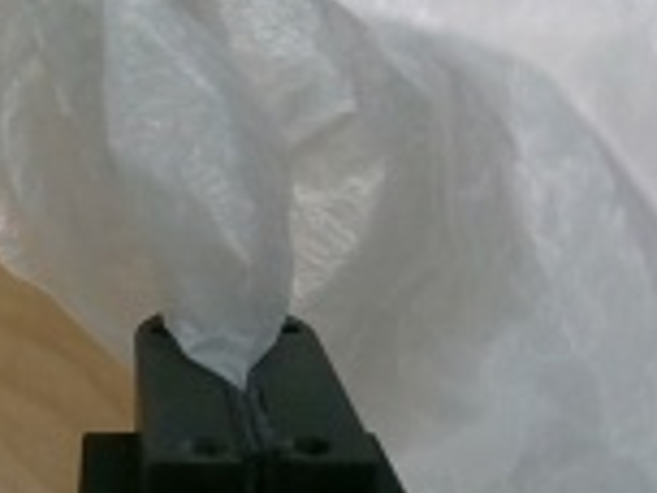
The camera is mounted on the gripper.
What's the camera's distance to the surface at (131,123) (m)?
approx. 0.111 m

What's the camera's distance to the surface at (352,188) (m)?
approx. 0.161 m

What's the camera's distance to the surface at (334,41) (m)?
approx. 0.152 m

What's the camera's distance to the surface at (326,67) (m)?
approx. 0.150 m

What's the camera's distance to the surface at (127,140) (m)?
approx. 0.110 m

What's the camera's distance to the surface at (460,54) (m)?
approx. 0.288 m

How far is the surface at (581,404) from me, looking through this camera (m)?
approx. 0.195 m

